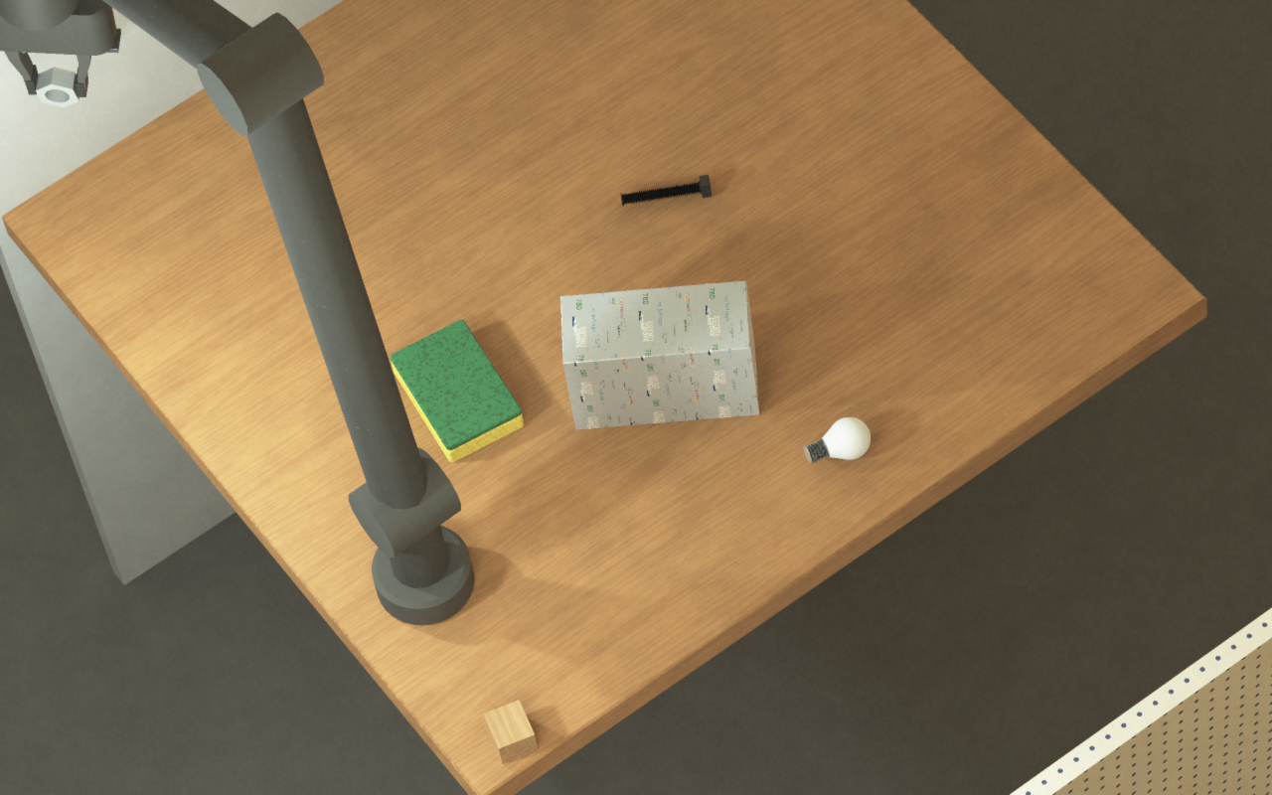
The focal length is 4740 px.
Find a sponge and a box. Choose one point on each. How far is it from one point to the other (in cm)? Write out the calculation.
Sponge: at (457, 391), depth ~ 395.9 cm
Box: at (659, 355), depth ~ 386.6 cm
Difference across the image ~ 17.1 cm
Depth difference = 395.9 - 386.6 = 9.3 cm
Total distance = sqrt(difference across the image**2 + depth difference**2) = sqrt(17.1**2 + 9.3**2) = 19.5 cm
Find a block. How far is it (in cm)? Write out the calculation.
Location: (511, 731)
Edges: (500, 706), (520, 756)
Size in the image = sqrt((520 - 500)**2 + (756 - 706)**2) = 54 px
Actual size ~ 4.3 cm
Distance = focal length * actual size / size in the image = 4740 * 4.3 / 54 = 377.4 cm
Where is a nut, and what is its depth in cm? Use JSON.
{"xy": [57, 87], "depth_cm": 393.1}
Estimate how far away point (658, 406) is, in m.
3.932
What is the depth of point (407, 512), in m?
3.750
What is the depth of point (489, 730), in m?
3.798
